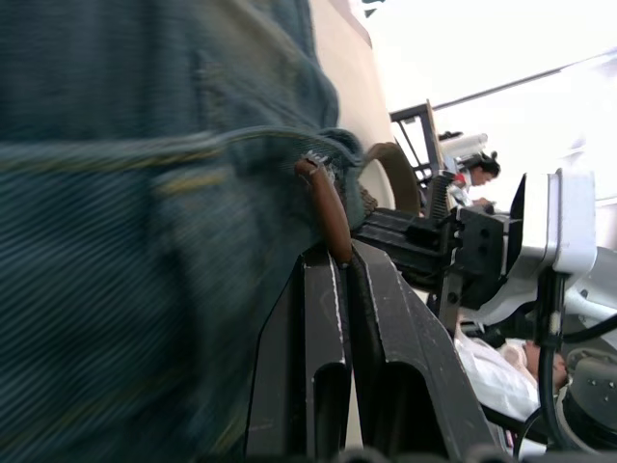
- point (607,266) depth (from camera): 20.4 cm
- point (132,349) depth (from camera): 8.3 cm
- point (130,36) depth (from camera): 11.1 cm
